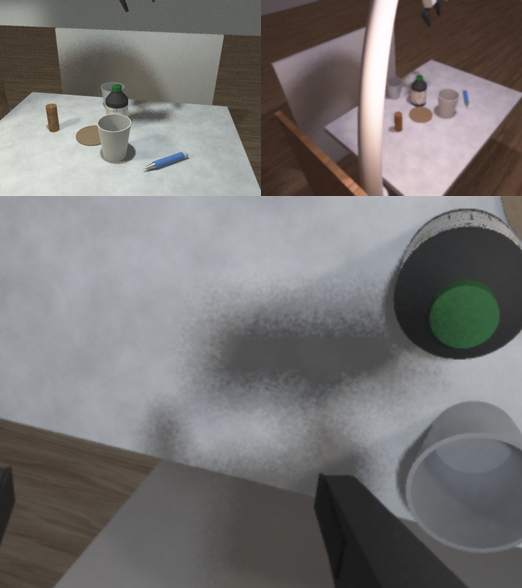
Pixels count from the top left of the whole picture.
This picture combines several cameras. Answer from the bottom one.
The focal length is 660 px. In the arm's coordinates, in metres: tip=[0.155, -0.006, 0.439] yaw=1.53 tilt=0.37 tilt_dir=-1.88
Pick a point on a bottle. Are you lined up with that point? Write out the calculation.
Bottle: pixel (463, 285)
Going straight down, the gripper lands at: (361, 234)
Offset right in the picture ≈ 0.061 m
Offset up in the picture ≈ 0.000 m
Picture right, in the arm's axes = (cos(yaw), sin(yaw)) = (cos(1.53), sin(1.53)) = (0.041, 0.999)
Picture up, in the arm's axes = (-sin(yaw), cos(yaw)) = (-0.999, 0.041)
Move = offset right · picture right + offset up · picture up = 0.061 · (0.041, 0.999) + 0.000 · (-0.999, 0.041) = (0.003, 0.061) m
Target = tip + move = (0.155, -0.006) + (0.003, 0.061) = (0.158, 0.055) m
Distance to move = √(0.003² + 0.061²) = 0.061 m
Lined up (within 0.02 m)? 0.061 ≥ 0.02, so no
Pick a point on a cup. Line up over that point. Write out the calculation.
Cup: pixel (479, 481)
Going straight down, the gripper lands at: (361, 234)
Offset right in the picture ≈ 0.104 m
Offset up in the picture ≈ -0.160 m
Picture right, in the arm's axes = (cos(yaw), sin(yaw)) = (cos(1.53), sin(1.53)) = (0.041, 0.999)
Picture up, in the arm's axes = (-sin(yaw), cos(yaw)) = (-0.999, 0.041)
Move = offset right · picture right + offset up · picture up = 0.104 · (0.041, 0.999) + (-0.160) · (-0.999, 0.041) = (0.164, 0.097) m
Target = tip + move = (0.155, -0.006) + (0.164, 0.097) = (0.319, 0.091) m
Distance to move = √(0.164² + 0.097²) = 0.191 m
Lined up before the move (within 0.02 m)? 0.191 ≥ 0.02, so no
